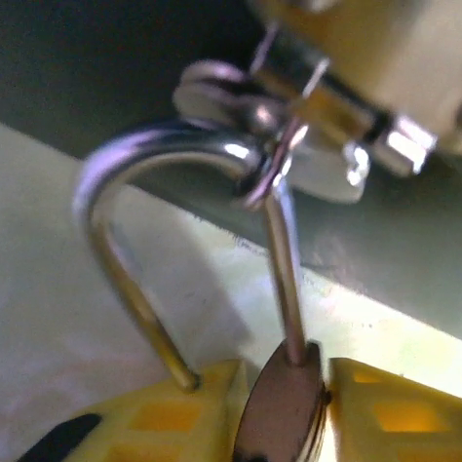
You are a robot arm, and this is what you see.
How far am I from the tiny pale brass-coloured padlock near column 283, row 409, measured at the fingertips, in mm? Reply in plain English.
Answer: Straight-line range from the fingertips to the tiny pale brass-coloured padlock near column 283, row 409: 19 millimeters.
